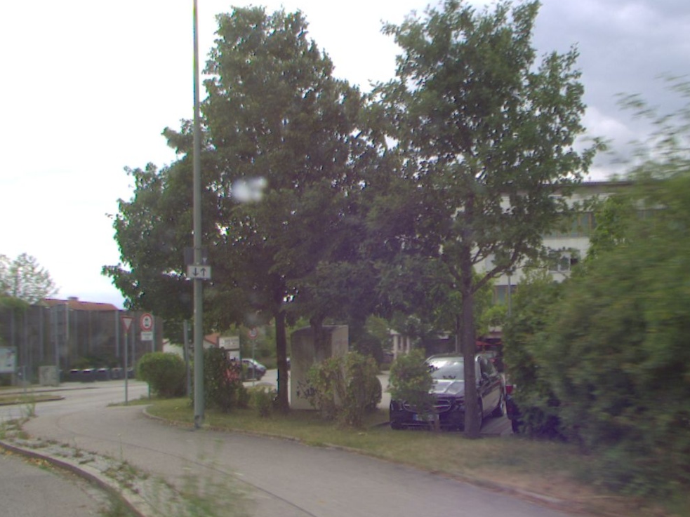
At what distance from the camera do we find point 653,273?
4846 mm

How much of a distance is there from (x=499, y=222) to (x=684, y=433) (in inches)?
313

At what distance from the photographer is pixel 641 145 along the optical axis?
4592mm

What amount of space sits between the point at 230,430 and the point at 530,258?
618 cm

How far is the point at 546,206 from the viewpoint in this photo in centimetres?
1121

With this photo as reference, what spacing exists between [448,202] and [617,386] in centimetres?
856

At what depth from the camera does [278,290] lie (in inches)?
669

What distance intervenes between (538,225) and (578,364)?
20.0 feet

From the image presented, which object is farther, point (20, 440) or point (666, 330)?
point (20, 440)

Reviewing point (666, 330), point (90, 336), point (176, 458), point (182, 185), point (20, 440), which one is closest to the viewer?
point (666, 330)

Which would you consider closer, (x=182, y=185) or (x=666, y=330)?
(x=666, y=330)

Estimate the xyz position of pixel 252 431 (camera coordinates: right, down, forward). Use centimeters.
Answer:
(-149, 270, 1117)

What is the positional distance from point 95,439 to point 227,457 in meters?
3.56

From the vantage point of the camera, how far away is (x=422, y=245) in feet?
42.8

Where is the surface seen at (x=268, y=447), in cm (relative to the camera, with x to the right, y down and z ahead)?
(-104, 251, 942)

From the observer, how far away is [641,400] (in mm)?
5400

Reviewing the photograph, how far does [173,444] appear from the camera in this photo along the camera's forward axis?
10.2m

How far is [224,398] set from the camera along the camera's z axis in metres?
15.2

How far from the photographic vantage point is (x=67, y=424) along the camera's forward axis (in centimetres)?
1404

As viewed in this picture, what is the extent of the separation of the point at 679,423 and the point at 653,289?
104 cm

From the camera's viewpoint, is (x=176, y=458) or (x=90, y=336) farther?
(x=90, y=336)

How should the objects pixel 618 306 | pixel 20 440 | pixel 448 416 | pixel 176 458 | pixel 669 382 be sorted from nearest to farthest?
pixel 669 382
pixel 618 306
pixel 176 458
pixel 20 440
pixel 448 416

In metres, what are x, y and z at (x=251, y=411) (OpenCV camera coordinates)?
(-2.19, 3.51, 16.44)
